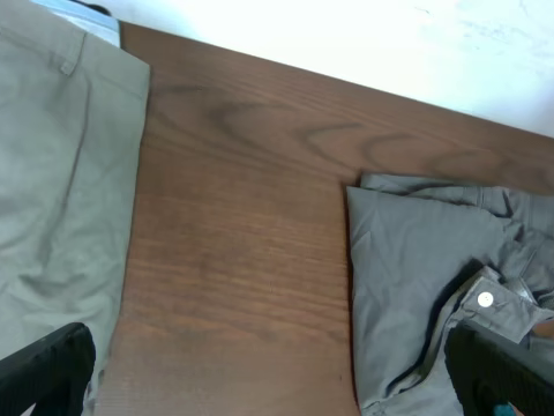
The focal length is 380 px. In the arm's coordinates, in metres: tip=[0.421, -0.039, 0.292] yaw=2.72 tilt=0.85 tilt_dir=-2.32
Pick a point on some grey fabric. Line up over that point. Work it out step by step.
Grey fabric: at (455, 242)
Where the gripper would land: (165, 338)
Error right in the picture: about 0.337 m
Error up in the picture: about 0.117 m
Picture right, in the arm's axes = (cos(yaw), sin(yaw)) = (cos(2.72), sin(2.72)) = (-0.912, 0.409)
Picture up, in the arm's axes = (-sin(yaw), cos(yaw)) = (-0.409, -0.912)
Move = error right * picture right + error up * picture up = 0.337 * (-0.912, 0.409) + 0.117 * (-0.409, -0.912) = (-0.355, 0.031) m
Target = tip + move = (0.421, -0.039) + (-0.355, 0.031) = (0.066, -0.008) m
Distance to move = sqrt((-0.355)^2 + 0.031^2) = 0.356 m
Lined up before moving (within 0.02 m)? 0.356 >= 0.02, so no
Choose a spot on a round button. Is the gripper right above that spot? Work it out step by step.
Round button: at (485, 298)
Where the gripper would land: (165, 338)
Error right in the picture: about 0.344 m
Error up in the picture: about 0.046 m
Picture right, in the arm's axes = (cos(yaw), sin(yaw)) = (cos(2.72), sin(2.72)) = (-0.912, 0.409)
Picture up, in the arm's axes = (-sin(yaw), cos(yaw)) = (-0.409, -0.912)
Move = error right * picture right + error up * picture up = 0.344 * (-0.912, 0.409) + 0.046 * (-0.409, -0.912) = (-0.333, 0.099) m
Target = tip + move = (0.421, -0.039) + (-0.333, 0.099) = (0.088, 0.060) m
Distance to move = sqrt((-0.333)^2 + 0.099^2) = 0.347 m
Lined up (within 0.02 m)? 0.347 >= 0.02, so no
